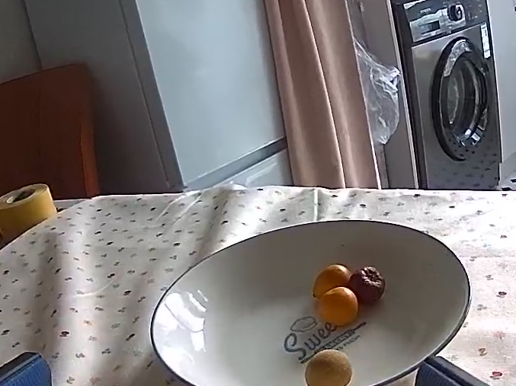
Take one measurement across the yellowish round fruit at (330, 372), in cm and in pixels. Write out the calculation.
Real size ≈ 2.7 cm
Endpoints: (304, 379), (350, 367)
Size in pixels = √((350 − 304)² + (379 − 367)²) = 48 px
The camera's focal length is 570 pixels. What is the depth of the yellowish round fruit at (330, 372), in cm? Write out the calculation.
Depth = focal length × real size / size in pixels = 570 × 2.7 / 48 = 32.1 cm
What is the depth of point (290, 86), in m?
1.336
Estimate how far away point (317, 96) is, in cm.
134.5
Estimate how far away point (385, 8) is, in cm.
156.0
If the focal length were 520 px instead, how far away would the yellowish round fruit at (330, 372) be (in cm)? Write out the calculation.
Depth = focal length × real size / size in pixels = 520 × 2.7 / 48 = 29.2 cm
